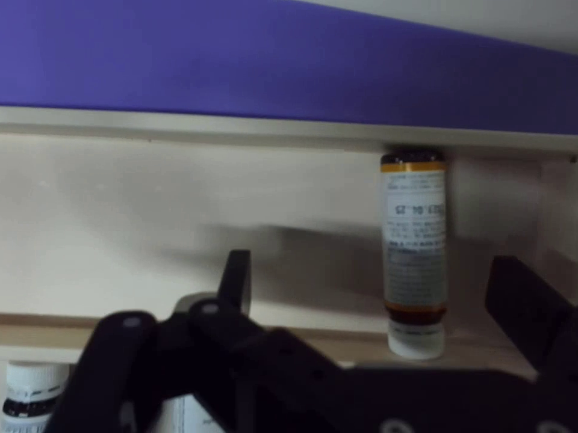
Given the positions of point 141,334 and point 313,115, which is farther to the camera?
point 313,115

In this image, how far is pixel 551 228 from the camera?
0.180m

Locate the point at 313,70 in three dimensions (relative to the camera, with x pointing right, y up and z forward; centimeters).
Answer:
(1.0, 6.0, 18.1)

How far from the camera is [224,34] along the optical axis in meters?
0.179

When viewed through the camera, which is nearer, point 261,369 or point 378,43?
point 261,369

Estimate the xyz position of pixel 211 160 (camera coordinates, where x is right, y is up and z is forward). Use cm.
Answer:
(-3.1, 2.3, 17.9)

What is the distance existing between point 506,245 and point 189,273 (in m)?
0.133

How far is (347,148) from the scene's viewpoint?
0.576ft

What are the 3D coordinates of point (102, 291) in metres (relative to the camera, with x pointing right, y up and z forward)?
(-0.077, -0.031, 0.183)

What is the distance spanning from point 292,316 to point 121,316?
9.1 centimetres

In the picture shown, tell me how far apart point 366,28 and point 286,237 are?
0.091m

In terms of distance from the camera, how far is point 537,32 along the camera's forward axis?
18.3cm

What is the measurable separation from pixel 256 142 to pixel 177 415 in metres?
0.114

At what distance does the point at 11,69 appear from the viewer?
17.8 cm

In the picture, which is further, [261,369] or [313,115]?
[313,115]

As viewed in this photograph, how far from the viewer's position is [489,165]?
0.183 m

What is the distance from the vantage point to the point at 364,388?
0.259 feet

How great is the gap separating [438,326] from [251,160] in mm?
98

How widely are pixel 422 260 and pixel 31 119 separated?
0.149m

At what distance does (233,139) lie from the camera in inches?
6.60

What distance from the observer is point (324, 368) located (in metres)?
0.087
